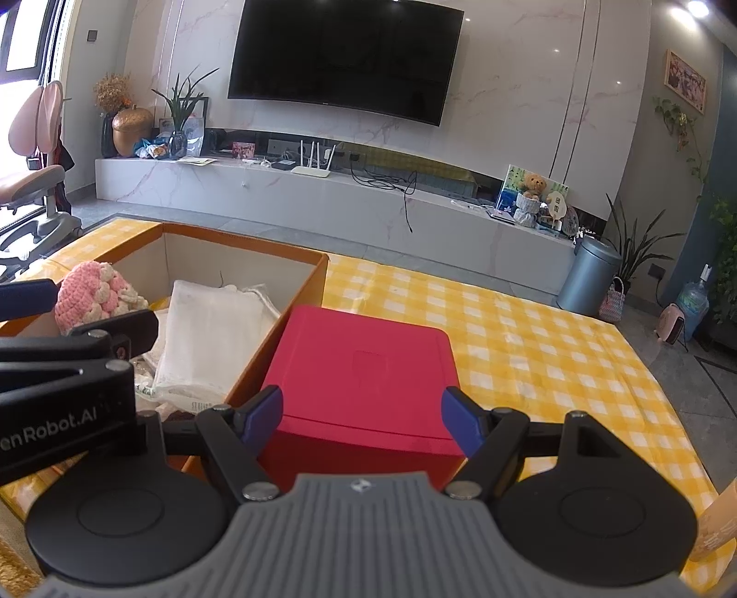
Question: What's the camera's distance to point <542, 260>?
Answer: 1.56 metres

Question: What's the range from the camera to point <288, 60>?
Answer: 1.35 metres

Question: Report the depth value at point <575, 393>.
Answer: 0.36 metres

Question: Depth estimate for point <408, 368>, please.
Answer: 0.20 metres

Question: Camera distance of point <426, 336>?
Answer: 0.23 metres

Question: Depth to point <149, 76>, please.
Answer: 1.48 metres

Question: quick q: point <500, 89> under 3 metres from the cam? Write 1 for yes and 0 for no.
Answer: 1

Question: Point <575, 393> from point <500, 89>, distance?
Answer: 1.65 metres

